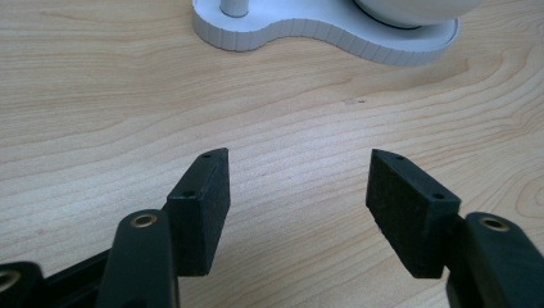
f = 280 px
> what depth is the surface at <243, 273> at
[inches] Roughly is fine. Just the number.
5
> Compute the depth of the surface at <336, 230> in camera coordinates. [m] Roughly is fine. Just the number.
0.15
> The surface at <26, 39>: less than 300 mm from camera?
yep
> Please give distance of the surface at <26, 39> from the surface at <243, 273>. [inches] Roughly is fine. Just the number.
7
